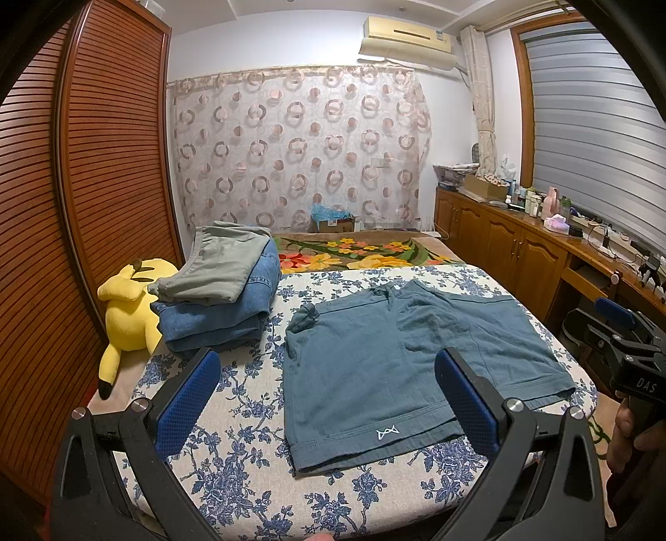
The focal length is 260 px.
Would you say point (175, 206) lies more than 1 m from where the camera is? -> yes
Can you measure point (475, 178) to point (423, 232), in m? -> 0.76 m
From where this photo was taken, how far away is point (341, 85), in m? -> 1.65 m
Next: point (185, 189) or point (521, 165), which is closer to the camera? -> point (521, 165)
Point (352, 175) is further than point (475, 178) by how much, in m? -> 0.41 m
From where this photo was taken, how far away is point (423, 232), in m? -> 2.26 m
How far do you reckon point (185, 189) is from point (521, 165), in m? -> 2.77 m
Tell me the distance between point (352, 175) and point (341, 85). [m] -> 0.81 m
